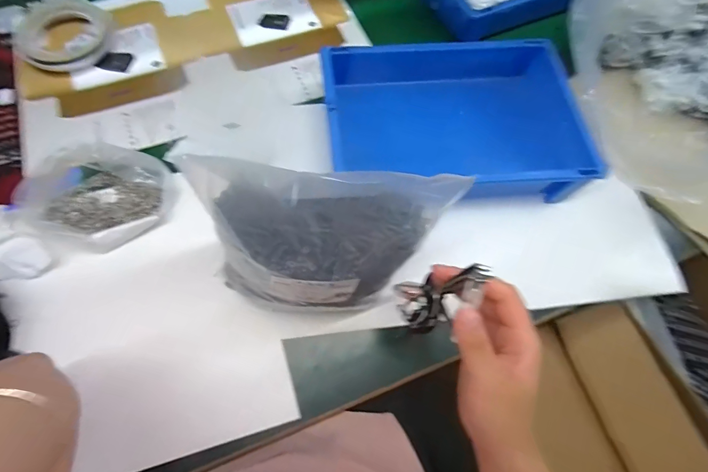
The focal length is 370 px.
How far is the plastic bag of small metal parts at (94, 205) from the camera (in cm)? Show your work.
Edges: (13, 199), (177, 198)
True size ≈ 18.7 cm
Size in pixels = sqrt((177 - 13)^2 + (199 - 198)^2) = 164 px
Distance = focal length * true size / size in pixels = 370 * 18.7 / 164 = 42.2 cm
